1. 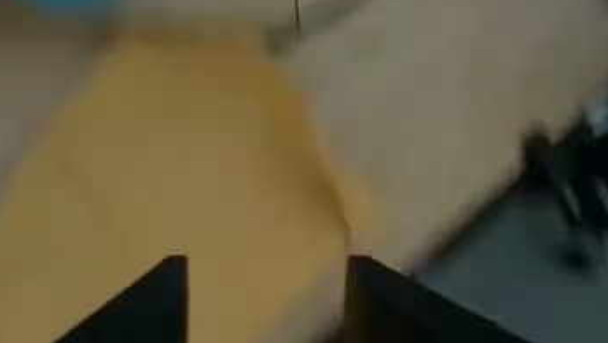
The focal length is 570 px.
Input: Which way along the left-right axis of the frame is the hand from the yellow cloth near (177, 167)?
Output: right
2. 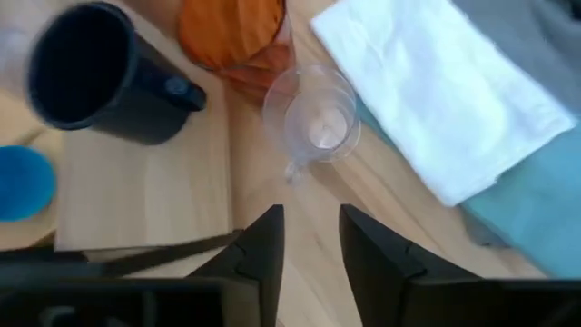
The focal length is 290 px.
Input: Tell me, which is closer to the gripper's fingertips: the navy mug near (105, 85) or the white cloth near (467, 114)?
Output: the white cloth
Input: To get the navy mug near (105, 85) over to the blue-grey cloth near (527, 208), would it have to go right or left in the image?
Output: right
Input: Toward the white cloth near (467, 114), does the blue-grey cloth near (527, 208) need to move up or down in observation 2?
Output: up
